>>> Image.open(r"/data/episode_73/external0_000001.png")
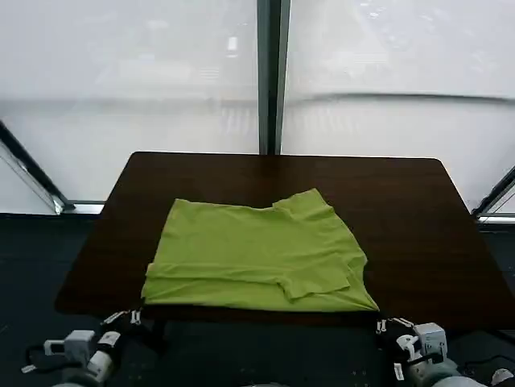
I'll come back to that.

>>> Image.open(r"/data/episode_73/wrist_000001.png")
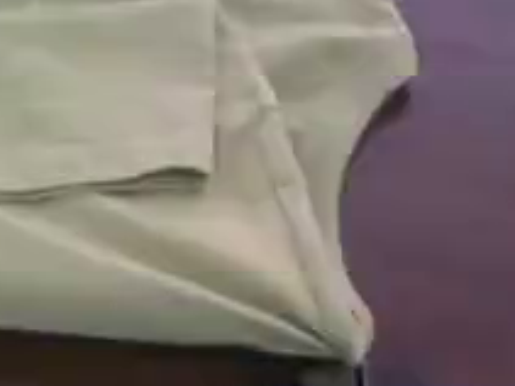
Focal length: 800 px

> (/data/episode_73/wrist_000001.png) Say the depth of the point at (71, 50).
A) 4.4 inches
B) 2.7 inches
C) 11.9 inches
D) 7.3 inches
C)
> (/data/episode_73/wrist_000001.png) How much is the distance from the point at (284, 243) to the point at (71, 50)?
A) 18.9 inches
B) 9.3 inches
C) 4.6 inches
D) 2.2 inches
C)
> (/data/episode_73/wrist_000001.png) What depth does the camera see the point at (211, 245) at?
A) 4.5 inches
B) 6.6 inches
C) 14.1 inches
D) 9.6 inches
D)
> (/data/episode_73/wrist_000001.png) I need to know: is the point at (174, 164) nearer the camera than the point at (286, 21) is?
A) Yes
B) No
A)
